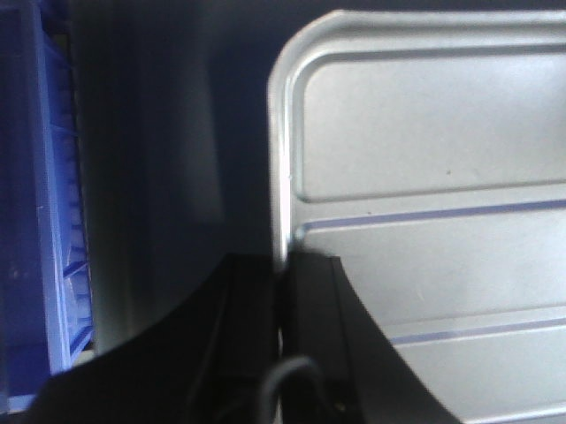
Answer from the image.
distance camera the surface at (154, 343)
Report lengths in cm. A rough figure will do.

Approx. 7 cm.

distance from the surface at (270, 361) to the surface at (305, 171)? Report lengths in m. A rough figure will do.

Approx. 0.06 m.

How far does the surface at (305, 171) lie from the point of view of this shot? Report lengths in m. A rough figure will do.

Approx. 0.12 m.

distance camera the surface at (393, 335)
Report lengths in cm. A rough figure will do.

Approx. 13 cm.

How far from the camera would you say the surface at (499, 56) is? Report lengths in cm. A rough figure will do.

Approx. 12 cm.

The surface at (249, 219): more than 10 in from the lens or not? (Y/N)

N.

